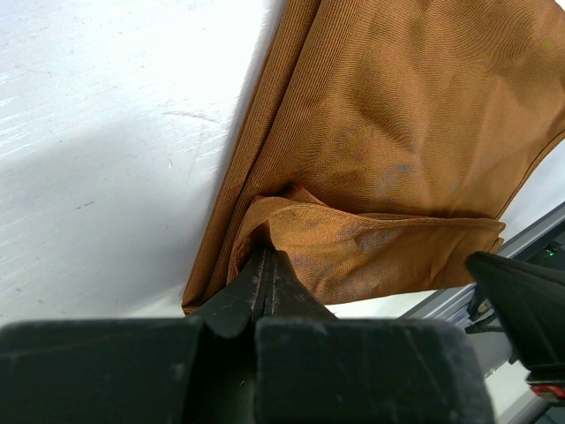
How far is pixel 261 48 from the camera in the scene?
103mm

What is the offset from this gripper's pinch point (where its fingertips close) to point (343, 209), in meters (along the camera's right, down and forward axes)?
(0.033, -0.020, 0.013)

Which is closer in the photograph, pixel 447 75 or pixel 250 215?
pixel 250 215

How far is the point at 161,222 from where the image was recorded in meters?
0.118

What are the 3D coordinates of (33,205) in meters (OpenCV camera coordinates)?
(-0.069, -0.003, 0.093)

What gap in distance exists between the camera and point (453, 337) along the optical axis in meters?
0.033

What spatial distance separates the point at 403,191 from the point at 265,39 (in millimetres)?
108

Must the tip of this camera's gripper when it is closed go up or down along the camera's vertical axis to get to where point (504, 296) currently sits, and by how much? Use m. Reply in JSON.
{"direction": "down", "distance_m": 0.038}

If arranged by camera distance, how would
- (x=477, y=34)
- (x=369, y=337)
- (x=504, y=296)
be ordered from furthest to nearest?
(x=504, y=296)
(x=477, y=34)
(x=369, y=337)

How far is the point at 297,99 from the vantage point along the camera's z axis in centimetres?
11.4

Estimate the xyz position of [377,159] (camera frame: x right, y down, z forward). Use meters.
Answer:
(0.041, -0.026, 0.153)

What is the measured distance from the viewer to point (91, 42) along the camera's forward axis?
8.0cm

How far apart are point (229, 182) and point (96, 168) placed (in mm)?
41

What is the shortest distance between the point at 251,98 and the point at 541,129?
21.5 centimetres

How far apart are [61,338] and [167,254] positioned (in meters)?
0.097

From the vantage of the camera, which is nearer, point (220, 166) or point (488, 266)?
point (220, 166)

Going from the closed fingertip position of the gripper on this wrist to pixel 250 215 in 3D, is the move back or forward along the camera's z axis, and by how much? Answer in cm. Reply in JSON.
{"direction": "back", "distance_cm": 2.4}

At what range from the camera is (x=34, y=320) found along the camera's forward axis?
0.371ft

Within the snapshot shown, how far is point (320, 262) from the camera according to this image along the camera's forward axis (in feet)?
0.588

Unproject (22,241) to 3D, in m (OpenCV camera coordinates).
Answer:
(-0.075, 0.007, 0.097)

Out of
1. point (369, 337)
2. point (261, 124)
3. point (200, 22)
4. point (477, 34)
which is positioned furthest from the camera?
point (477, 34)

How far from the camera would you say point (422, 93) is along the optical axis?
144mm

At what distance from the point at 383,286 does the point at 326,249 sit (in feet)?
0.263

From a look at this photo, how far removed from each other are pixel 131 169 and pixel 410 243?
17.4 centimetres

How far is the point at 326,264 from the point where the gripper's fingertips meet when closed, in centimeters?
4.5

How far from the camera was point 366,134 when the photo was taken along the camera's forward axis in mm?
141

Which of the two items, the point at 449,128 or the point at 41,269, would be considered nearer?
the point at 41,269
